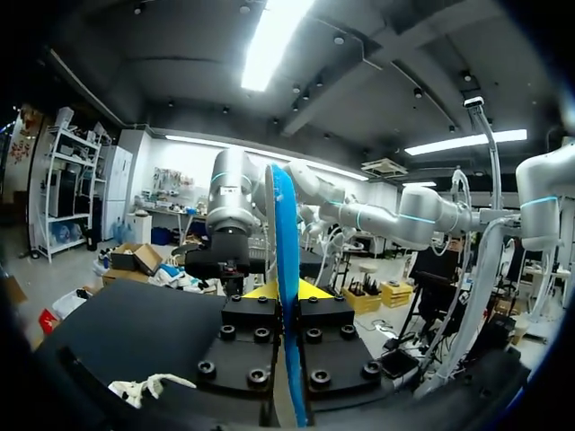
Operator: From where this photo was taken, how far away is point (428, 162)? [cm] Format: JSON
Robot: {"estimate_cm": 407.2}
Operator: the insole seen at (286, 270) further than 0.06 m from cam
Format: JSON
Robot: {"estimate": true}
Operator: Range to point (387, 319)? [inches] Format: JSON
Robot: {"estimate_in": 71.2}
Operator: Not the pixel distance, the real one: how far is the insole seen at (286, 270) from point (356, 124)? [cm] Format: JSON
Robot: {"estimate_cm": 465.6}
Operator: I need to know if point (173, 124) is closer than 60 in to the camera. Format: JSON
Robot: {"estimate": false}
